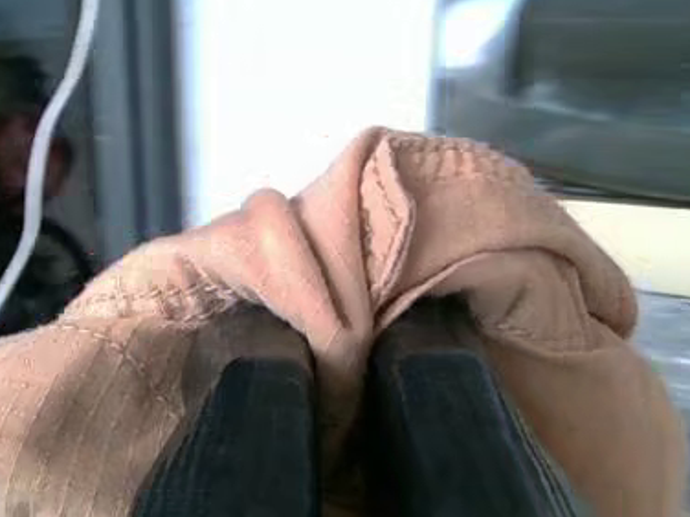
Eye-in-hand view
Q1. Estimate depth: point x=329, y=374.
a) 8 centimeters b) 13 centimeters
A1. a) 8 centimeters

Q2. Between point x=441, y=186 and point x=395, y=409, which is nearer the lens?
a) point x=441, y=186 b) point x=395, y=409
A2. b) point x=395, y=409

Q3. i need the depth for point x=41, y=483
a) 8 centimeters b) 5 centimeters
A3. a) 8 centimeters

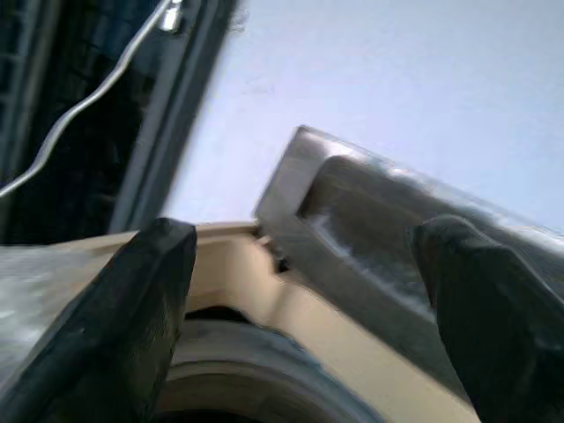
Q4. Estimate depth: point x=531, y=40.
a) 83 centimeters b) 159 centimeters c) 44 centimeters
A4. c) 44 centimeters

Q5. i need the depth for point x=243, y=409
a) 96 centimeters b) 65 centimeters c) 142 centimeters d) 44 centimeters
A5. d) 44 centimeters

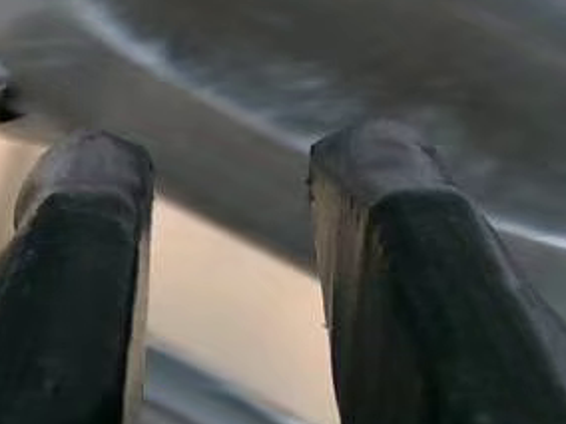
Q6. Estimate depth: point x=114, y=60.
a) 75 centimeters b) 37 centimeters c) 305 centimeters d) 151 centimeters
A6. b) 37 centimeters

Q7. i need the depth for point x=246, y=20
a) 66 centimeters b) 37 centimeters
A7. b) 37 centimeters

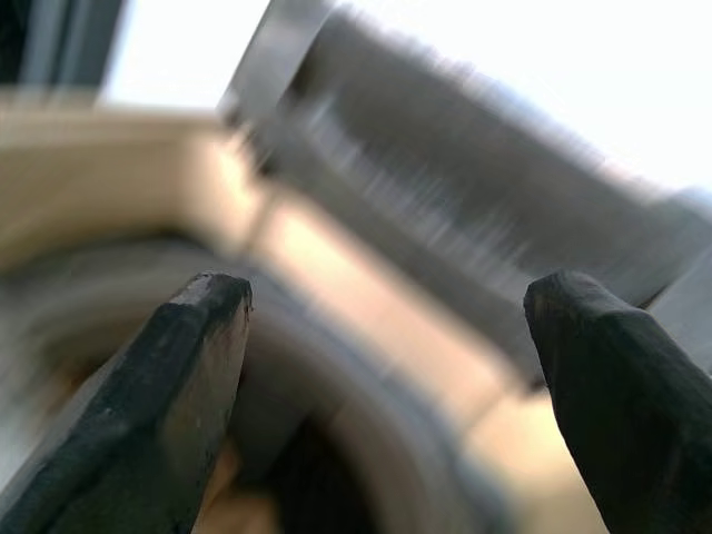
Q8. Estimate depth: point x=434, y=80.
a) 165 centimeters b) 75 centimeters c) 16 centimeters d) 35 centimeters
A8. d) 35 centimeters

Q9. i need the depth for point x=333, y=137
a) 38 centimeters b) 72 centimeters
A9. a) 38 centimeters

